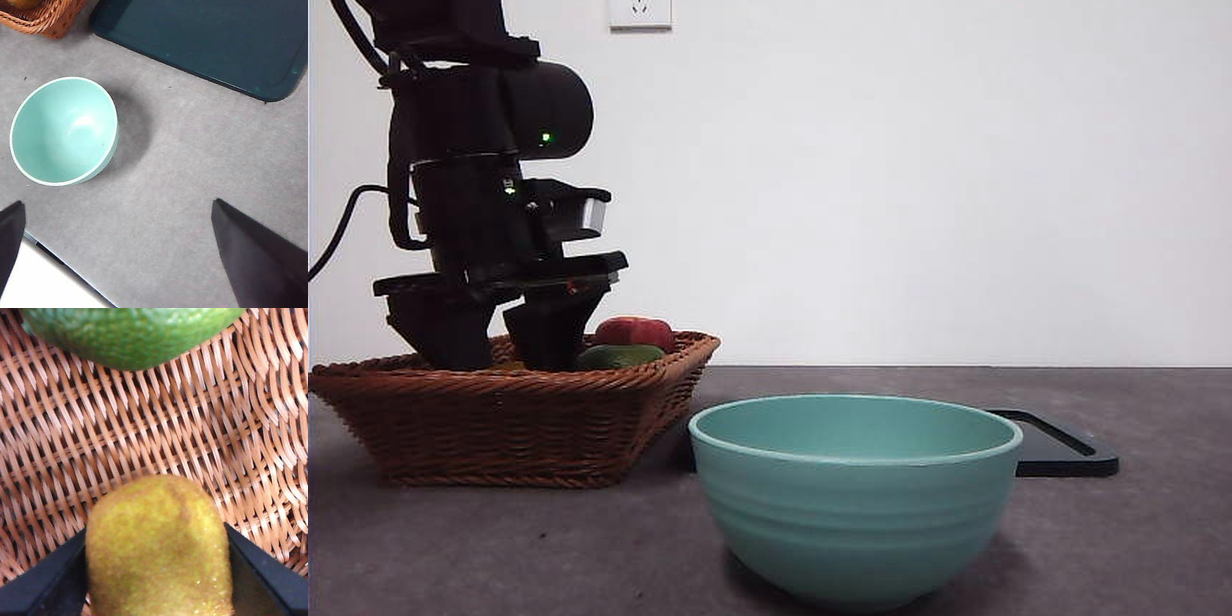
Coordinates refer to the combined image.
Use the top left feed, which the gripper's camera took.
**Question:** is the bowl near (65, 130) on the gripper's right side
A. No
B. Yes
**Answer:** A. No

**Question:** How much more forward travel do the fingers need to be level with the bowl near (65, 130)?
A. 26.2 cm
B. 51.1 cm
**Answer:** A. 26.2 cm

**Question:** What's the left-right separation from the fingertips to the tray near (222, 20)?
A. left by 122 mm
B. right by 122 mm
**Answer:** B. right by 122 mm

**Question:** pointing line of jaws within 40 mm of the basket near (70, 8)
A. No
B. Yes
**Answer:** A. No

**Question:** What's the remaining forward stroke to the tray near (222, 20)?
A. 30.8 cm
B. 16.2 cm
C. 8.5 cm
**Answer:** A. 30.8 cm

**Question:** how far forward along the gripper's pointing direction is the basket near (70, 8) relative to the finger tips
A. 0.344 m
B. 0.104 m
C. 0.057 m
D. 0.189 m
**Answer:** A. 0.344 m

